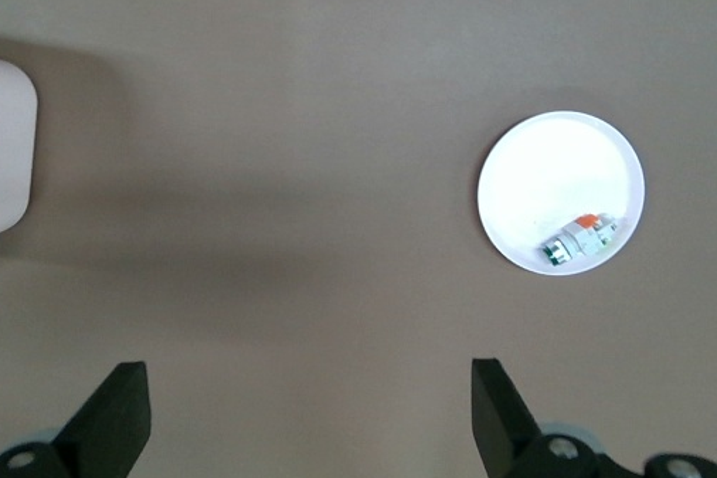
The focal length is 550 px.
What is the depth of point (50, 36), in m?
0.618
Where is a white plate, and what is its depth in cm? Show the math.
Position in the image: (561, 168)
Edge pixels: (478, 192), (644, 192)
Size in pixels = 644 - 478 = 166 px
Physical size ≈ 18.6 cm
Distance = focal length × physical size / size in pixels = 550 × 18.6 / 166 = 61.6 cm
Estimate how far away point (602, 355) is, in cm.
64.8
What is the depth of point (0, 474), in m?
0.100
